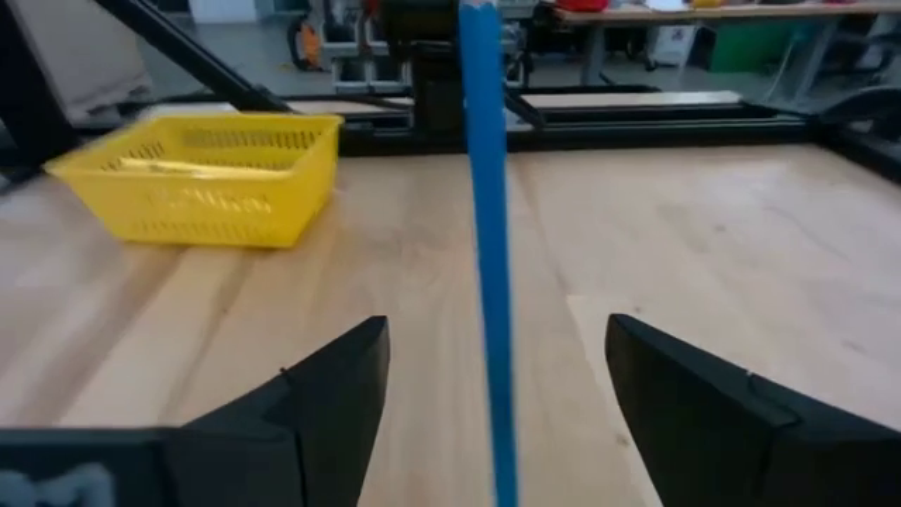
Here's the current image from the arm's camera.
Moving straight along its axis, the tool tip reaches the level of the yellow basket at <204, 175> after 6.6 inches.
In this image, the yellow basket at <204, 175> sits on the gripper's left.
